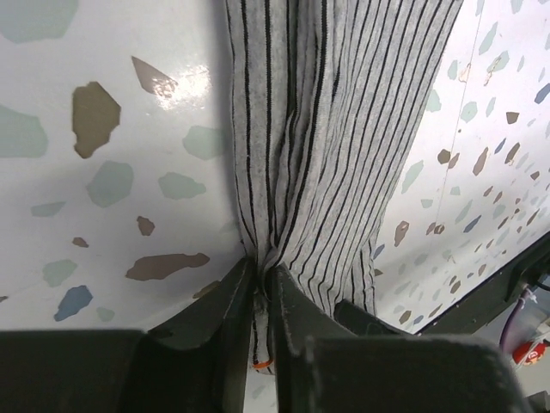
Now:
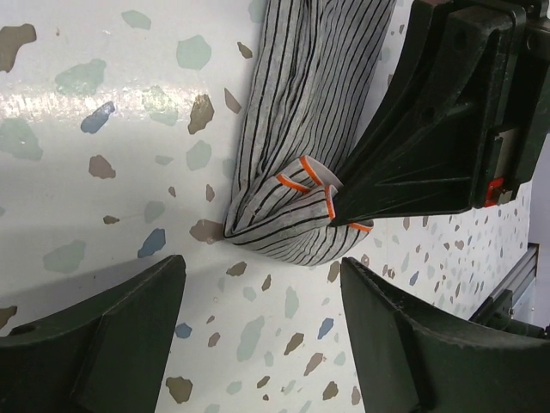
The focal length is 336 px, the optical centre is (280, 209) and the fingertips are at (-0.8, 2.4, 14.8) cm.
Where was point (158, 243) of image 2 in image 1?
[81, 301]
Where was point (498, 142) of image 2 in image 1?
out of view
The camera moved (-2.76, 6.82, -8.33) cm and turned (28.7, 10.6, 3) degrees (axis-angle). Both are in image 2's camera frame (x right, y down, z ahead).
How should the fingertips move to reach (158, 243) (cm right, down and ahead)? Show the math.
Match in image 1: (81, 301)
Lens distortion: small
Without the rotation = (81, 301) rotated by (-28.7, -10.6, -3) degrees = (-110, 602)
Parallax in y = 602 - 243 = 359 px
Pixels from centre = 602 - 209 = 393 px
Depth = (focal length · move down - pixels from centre · move ahead) / parallax = (336 · 6.82 - 393 · (-8.33)) / 359 = (2291.52 - (-3273.69)) / 359 = 5565.21 / 359 = 15.5 cm
Right of the camera = (x - centre x) · depth / focal length = (158 - 280) · 15.5 / 336 = -5.6 cm
Down from the camera = (y - centre y) · depth / focal length = (243 - 209) · 15.5 / 336 = 1.6 cm
Offset = (right, down, depth) - fingertips = (-5.6, 1.6, 15.5) - (-0.8, 2.4, 14.8) = (-4.8, -0.8, 0.7) cm
Between the fingers? maybe
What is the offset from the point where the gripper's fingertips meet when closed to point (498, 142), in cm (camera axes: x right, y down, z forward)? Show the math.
Match in image 1: out of view, so can't triangulate
Estimated depth ≈ 15.5 cm
Right of the camera = (x - centre x) · depth / focal length = (498 - 280) · 15.5 / 336 = 10.1 cm
Down from the camera = (y - centre y) · depth / focal length = (142 - 209) · 15.5 / 336 = -3.1 cm
Offset = (right, down, depth) - fingertips = (10.1, -3.1, 15.5) - (-0.8, 2.4, 14.8) = (10.9, -5.5, 0.7) cm
Between the fingers? no
